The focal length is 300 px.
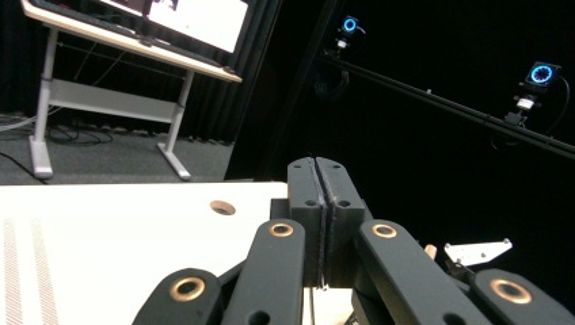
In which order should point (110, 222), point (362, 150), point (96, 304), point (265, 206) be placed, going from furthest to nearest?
point (362, 150) → point (265, 206) → point (110, 222) → point (96, 304)

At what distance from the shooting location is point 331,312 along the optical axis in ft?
1.319

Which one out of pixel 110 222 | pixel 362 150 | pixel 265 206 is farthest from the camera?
pixel 362 150

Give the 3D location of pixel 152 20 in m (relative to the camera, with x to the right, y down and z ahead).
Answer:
(-0.794, -0.836, 1.720)

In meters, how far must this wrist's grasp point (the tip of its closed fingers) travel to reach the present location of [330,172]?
0.016

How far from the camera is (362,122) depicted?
1558 millimetres

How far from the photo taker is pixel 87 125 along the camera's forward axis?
6.844ft

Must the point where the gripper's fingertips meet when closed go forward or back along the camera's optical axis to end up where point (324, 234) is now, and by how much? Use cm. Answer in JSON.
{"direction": "back", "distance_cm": 3.2}

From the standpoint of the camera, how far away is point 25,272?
0.287 meters

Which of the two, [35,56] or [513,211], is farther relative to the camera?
[35,56]

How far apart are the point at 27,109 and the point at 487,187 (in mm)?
2533

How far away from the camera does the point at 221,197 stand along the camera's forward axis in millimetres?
570

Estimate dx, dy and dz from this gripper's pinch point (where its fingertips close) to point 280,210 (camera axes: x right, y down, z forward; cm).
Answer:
(-1.2, 0.7, -2.4)

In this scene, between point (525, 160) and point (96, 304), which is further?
point (525, 160)

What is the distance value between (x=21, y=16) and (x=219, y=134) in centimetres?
149.9

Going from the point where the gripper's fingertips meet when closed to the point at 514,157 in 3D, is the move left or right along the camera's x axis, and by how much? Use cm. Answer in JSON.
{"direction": "right", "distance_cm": 84.3}

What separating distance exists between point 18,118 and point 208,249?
2.099 meters

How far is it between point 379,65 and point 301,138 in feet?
2.043

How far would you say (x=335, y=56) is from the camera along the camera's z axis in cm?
161.8

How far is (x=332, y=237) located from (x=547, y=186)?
131.6 centimetres

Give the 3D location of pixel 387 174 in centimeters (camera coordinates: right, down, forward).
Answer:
(49.3, 5.6, 145.6)

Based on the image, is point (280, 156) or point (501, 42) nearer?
point (501, 42)

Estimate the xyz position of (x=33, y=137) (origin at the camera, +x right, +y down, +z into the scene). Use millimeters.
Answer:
(-1432, -143, 1643)

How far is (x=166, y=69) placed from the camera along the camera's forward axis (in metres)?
2.081

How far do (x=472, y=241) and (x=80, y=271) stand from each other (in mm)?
1326

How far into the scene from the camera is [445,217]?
49.75 inches

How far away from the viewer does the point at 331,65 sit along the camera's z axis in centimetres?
165.0
